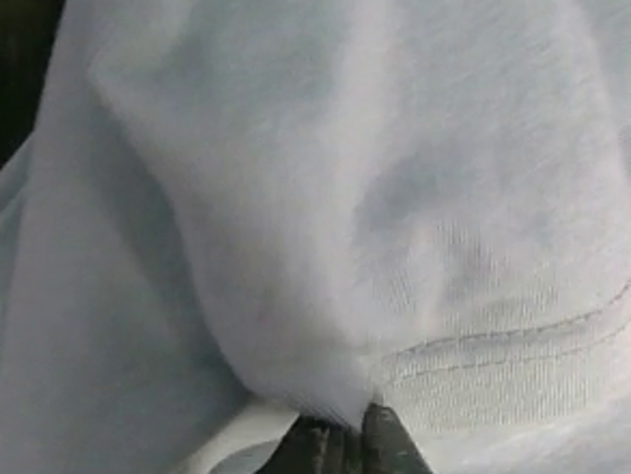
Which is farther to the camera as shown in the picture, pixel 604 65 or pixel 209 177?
pixel 604 65

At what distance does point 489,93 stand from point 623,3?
0.04 metres

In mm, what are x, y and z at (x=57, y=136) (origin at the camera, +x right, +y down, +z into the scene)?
(-34, -13, 114)

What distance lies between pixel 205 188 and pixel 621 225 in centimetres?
6.9

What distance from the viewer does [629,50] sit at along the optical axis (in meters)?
0.14

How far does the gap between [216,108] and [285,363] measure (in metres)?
0.04

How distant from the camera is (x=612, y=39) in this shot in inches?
5.35

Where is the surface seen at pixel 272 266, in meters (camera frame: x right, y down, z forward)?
(-0.005, 0.004, 0.109)

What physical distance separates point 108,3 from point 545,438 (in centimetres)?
11.9

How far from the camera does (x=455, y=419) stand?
0.14 m

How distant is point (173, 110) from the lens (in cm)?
10.3

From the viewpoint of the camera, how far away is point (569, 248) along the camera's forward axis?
129mm

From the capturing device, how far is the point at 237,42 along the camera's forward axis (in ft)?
0.34

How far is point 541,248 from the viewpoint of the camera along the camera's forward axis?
12.7 cm

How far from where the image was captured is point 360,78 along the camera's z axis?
10.9 centimetres

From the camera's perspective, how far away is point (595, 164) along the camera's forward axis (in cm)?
12.7

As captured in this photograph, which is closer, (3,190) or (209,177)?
(209,177)

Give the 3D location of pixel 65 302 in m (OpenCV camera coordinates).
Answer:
(-0.034, 0.009, 0.117)

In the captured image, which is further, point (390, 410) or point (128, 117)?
point (390, 410)

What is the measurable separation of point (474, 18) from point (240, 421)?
6.6cm

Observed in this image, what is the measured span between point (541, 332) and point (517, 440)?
4.0cm
